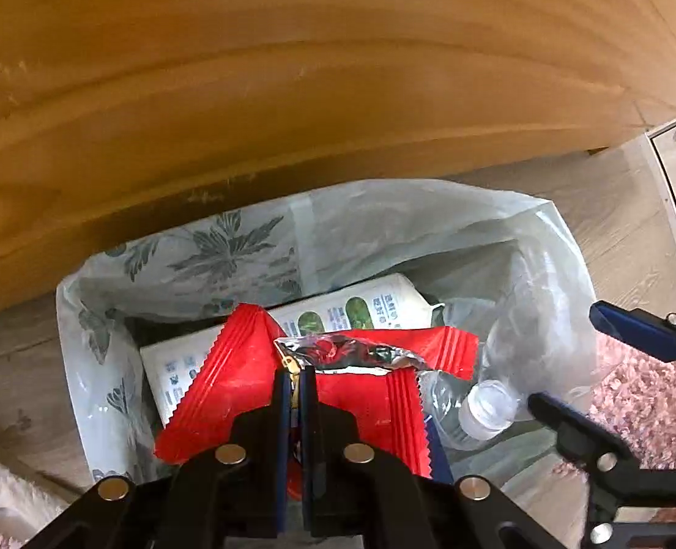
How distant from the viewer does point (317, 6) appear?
8.2cm

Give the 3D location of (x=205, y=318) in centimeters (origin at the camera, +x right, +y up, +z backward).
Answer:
(-8.2, -2.8, -22.4)

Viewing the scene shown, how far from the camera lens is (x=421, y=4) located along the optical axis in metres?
0.093

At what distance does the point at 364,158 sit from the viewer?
22.0 centimetres

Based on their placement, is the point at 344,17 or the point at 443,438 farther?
the point at 443,438

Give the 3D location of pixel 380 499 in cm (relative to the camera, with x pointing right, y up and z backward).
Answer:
(0.9, -4.4, -6.4)

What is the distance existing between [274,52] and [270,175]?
0.100m

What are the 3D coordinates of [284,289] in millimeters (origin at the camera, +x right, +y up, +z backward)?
(-32, -9, -226)

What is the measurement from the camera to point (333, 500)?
69 mm

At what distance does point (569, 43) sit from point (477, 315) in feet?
0.602

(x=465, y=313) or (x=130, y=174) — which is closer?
(x=130, y=174)

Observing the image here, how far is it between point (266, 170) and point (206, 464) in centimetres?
14.7

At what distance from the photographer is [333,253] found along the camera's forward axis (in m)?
0.199

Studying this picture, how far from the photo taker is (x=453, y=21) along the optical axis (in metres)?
0.105

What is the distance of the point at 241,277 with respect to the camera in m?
0.176

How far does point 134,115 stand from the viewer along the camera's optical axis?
0.310ft

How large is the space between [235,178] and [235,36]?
0.325 feet

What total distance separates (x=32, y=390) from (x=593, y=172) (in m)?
0.981

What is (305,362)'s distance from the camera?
0.411ft

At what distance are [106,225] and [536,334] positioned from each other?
0.832 feet

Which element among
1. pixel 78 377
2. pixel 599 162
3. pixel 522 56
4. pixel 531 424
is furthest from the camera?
pixel 599 162

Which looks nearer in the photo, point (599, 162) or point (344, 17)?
point (344, 17)

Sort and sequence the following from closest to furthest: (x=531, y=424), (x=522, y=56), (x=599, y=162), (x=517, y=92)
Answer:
1. (x=522, y=56)
2. (x=517, y=92)
3. (x=531, y=424)
4. (x=599, y=162)
